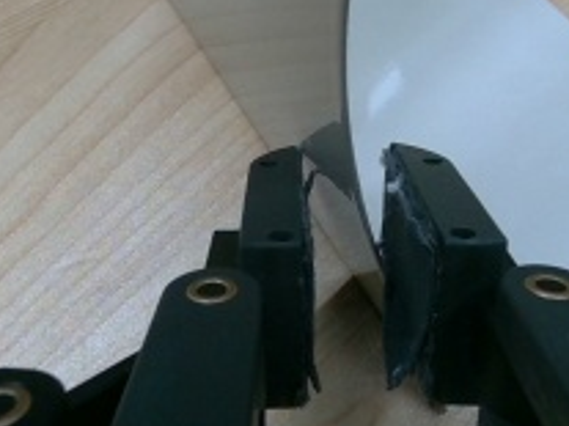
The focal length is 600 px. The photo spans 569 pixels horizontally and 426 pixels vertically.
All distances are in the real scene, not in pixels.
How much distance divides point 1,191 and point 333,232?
0.261 ft

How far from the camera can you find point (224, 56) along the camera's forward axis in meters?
0.130

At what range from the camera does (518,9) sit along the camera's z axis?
0.153m

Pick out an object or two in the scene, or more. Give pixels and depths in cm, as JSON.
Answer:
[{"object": "thin curved panel", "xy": [534, 119], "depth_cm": 13.5}]

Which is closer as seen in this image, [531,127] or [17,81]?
[531,127]

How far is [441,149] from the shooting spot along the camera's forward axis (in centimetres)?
13.3

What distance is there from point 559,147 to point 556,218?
1.9 centimetres

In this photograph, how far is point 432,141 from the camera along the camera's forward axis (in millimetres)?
133

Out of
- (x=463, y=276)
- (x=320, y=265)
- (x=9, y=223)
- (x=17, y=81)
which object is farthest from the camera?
(x=17, y=81)

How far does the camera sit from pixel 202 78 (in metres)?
0.150

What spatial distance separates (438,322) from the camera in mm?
80

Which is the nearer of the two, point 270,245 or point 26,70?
point 270,245

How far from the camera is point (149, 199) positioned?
133 mm

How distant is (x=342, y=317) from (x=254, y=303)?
0.153ft

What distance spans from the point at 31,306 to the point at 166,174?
39 mm

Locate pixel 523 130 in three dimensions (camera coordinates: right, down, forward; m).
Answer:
(0.054, -0.019, 0.134)

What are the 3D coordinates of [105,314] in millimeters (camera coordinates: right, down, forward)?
(-35, 20, 120)

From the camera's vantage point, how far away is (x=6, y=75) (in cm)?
15.6
